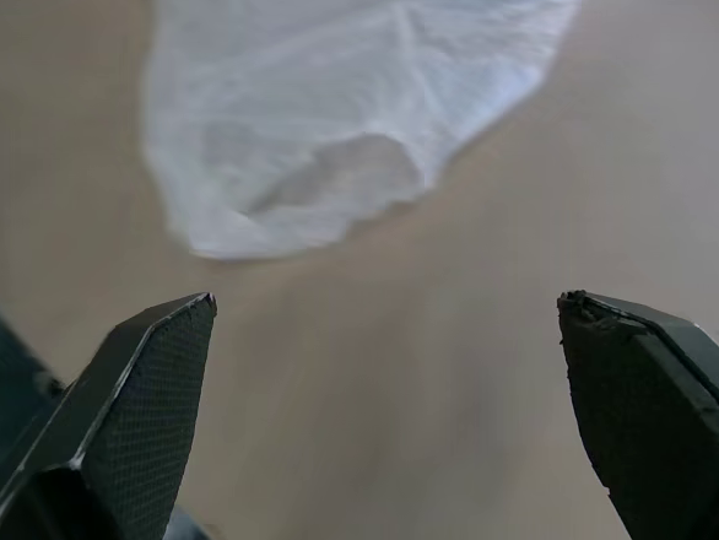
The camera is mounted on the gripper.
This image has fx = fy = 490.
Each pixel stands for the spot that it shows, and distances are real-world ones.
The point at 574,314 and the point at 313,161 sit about 14 cm from each other.
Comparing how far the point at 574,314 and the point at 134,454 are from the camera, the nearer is the point at 134,454.
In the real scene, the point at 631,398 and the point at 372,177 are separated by 15 cm, point to point.
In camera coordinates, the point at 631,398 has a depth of 7 cm.
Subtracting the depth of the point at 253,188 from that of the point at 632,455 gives -12 cm.
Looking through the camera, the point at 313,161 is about 21 cm away.
